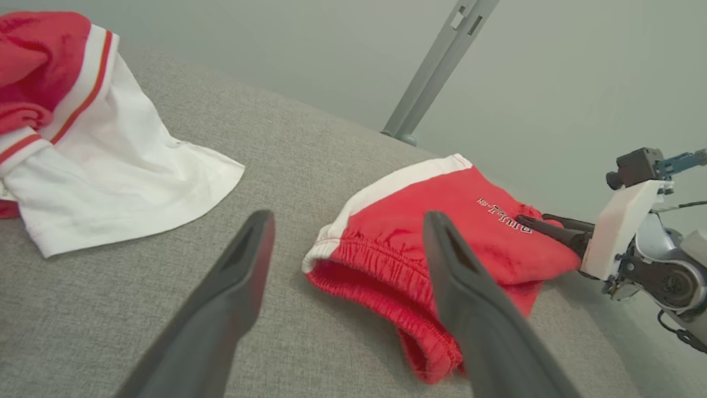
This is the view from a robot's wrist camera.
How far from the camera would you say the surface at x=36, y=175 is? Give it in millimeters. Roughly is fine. 173
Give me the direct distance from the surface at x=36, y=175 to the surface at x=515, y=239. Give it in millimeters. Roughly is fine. 324
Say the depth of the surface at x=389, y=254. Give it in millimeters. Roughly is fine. 210
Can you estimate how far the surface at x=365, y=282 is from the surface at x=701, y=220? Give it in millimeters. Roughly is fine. 1191
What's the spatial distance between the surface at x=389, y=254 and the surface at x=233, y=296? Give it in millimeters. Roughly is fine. 140
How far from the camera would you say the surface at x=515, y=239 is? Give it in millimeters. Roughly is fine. 316
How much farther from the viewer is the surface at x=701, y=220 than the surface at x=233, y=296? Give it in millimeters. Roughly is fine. 916
